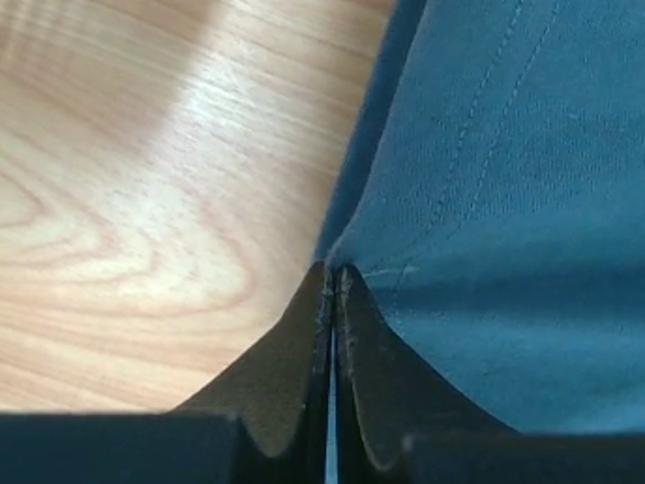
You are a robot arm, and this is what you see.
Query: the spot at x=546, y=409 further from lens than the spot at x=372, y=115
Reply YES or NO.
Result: YES
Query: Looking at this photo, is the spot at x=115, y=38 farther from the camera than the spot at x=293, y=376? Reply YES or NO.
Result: YES
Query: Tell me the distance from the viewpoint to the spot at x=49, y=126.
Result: around 0.155 m
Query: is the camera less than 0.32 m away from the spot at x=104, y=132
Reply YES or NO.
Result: YES
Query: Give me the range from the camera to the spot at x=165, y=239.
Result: around 0.164 m
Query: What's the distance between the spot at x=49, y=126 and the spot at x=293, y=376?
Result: around 0.093 m
